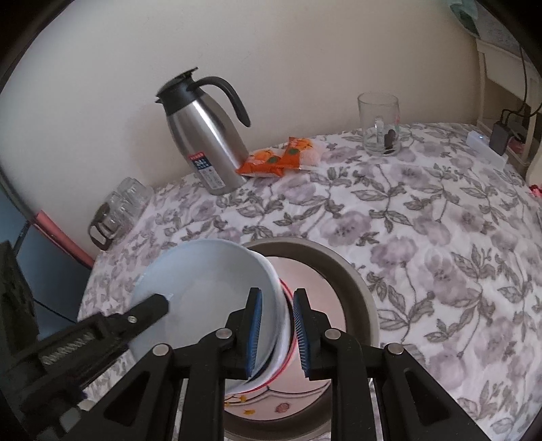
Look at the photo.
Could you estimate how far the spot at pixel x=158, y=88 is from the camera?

Approximately 374 mm.

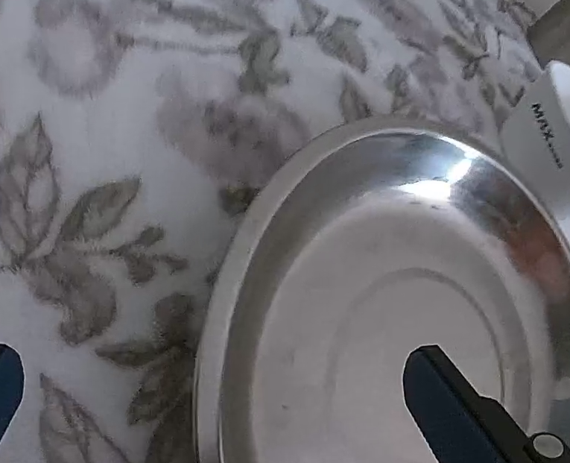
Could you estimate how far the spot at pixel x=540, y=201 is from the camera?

Approximately 227 mm.

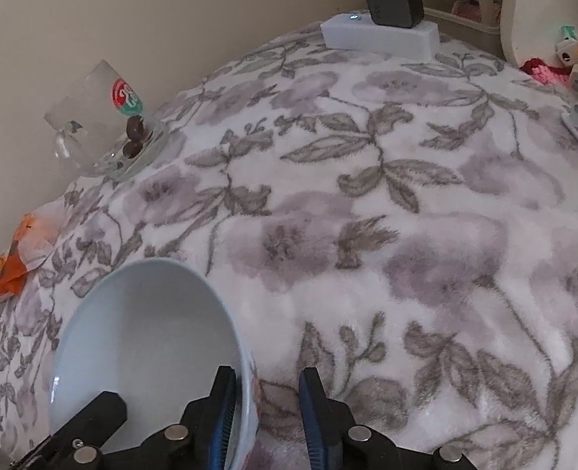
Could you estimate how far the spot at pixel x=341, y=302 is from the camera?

Approximately 135 mm.

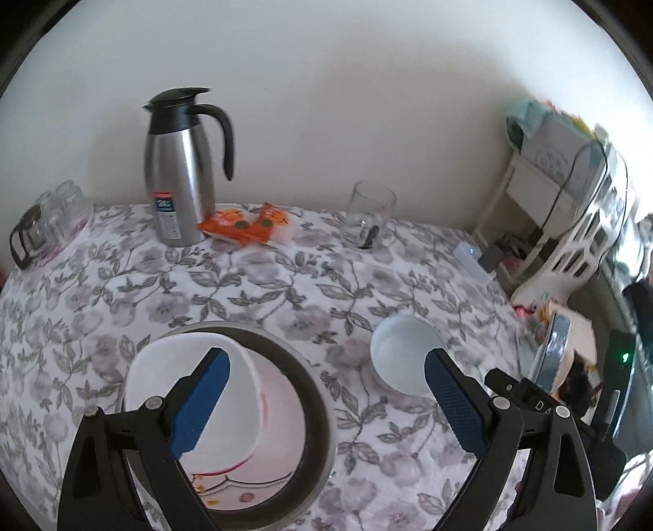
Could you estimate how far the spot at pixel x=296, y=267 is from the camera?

Approximately 419 mm.

